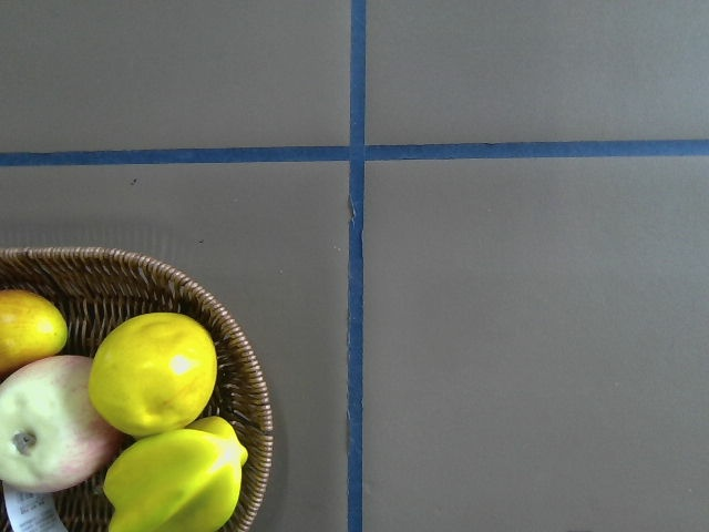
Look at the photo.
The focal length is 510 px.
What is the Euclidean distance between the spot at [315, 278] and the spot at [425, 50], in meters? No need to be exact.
Approximately 0.17 m
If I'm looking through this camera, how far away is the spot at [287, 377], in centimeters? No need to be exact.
Approximately 36 cm
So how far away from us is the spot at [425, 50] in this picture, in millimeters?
Approximately 342 mm
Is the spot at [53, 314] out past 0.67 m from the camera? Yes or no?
No
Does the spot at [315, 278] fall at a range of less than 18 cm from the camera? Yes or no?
No
